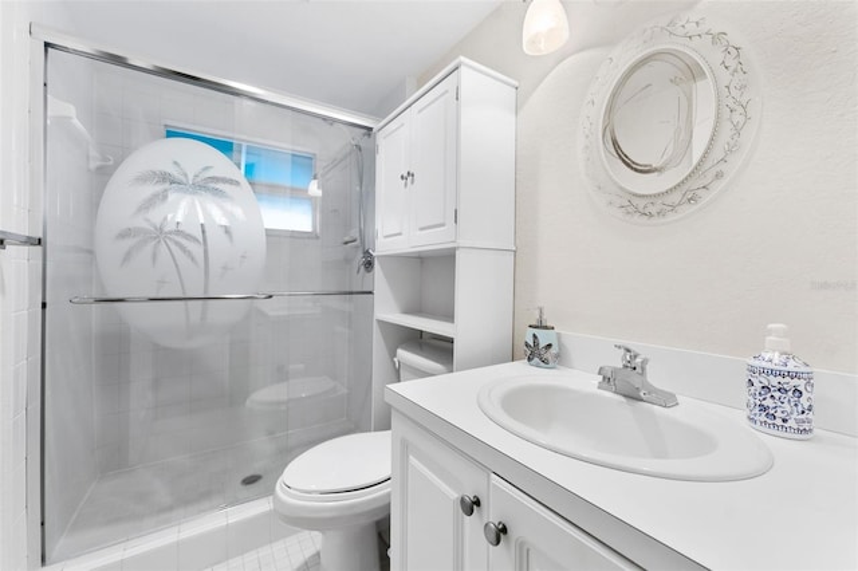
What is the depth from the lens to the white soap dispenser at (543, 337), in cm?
115.0
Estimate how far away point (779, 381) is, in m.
0.66
